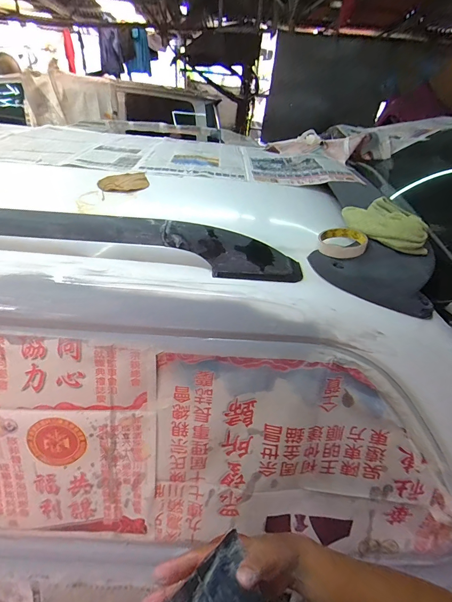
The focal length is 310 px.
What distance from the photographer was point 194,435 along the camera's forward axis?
54.9cm

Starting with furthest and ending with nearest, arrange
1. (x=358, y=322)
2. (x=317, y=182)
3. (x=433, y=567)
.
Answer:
(x=317, y=182), (x=433, y=567), (x=358, y=322)

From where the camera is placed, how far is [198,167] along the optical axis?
91.8 centimetres

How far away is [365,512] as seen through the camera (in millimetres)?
586

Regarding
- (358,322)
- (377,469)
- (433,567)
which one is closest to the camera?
(358,322)

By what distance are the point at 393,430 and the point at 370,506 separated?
168 millimetres

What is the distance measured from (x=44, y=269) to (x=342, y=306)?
0.479 meters

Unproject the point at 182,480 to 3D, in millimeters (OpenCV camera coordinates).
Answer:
(-80, 331, 580)

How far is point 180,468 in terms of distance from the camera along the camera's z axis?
568 millimetres

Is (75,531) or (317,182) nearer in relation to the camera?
(75,531)

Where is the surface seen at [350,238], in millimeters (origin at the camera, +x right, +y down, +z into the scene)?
(232, -116, 587)

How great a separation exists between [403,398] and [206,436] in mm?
338

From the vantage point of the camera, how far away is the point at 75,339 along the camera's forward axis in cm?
49.1

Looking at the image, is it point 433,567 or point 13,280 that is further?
point 433,567

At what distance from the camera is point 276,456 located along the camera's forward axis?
54.8 cm

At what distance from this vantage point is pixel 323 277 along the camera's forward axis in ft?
1.746

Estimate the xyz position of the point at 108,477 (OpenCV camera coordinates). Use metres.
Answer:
(-0.212, 0.319, 0.568)

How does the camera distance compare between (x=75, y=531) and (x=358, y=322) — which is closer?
(x=358, y=322)

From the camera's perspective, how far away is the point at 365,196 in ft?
2.647

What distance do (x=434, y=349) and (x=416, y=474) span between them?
229 millimetres

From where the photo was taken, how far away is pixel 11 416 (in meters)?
0.520

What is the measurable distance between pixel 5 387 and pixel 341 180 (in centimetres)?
88.9

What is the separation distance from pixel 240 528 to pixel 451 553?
0.422m
